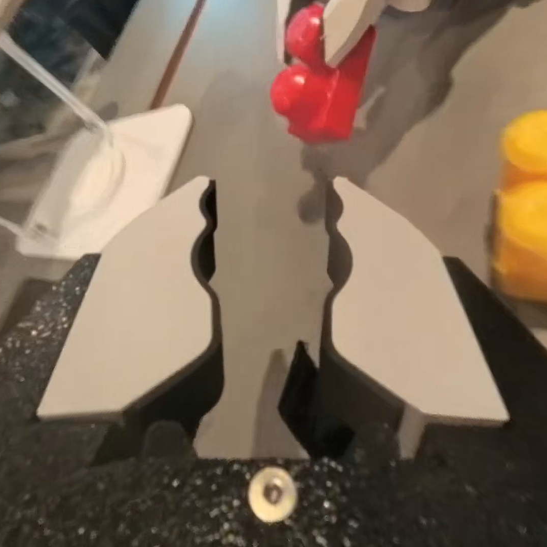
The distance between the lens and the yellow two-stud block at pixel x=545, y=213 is 13.8 cm.
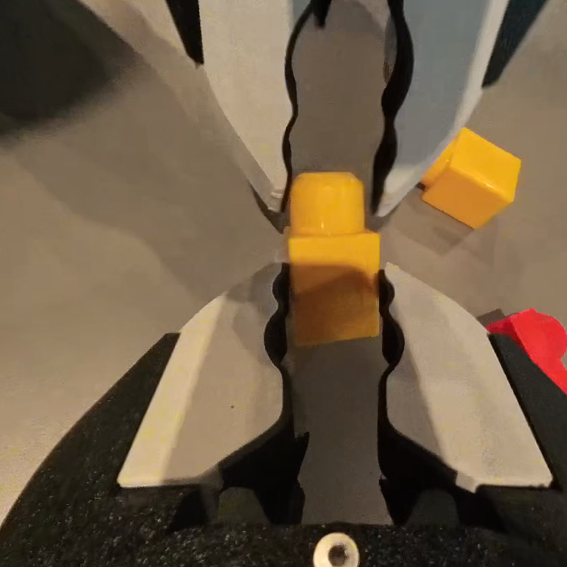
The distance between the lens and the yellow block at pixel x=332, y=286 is 12.9 cm.
